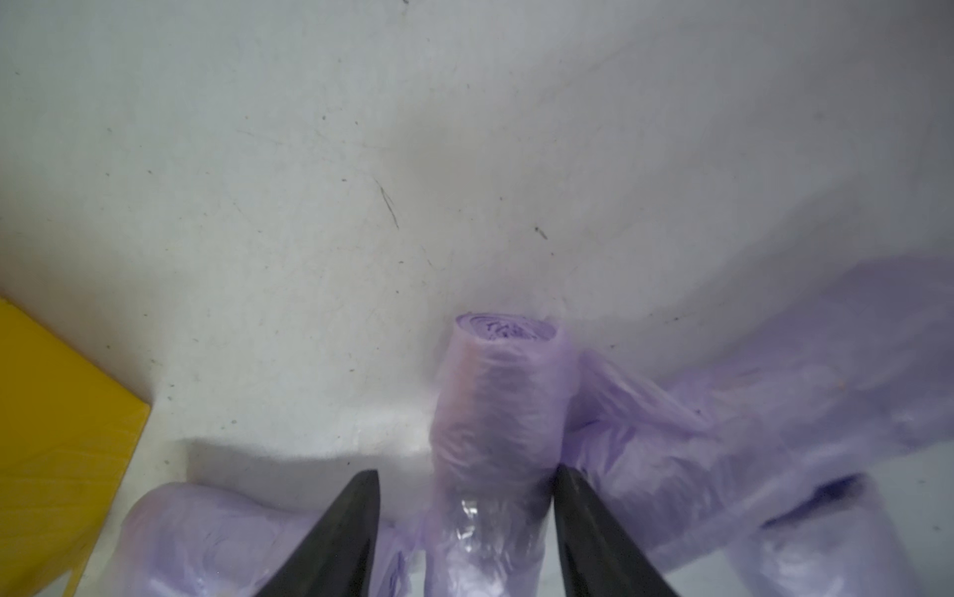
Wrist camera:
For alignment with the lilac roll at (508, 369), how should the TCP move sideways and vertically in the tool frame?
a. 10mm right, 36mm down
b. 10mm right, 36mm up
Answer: b
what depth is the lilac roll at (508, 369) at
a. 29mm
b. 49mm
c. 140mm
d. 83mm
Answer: d
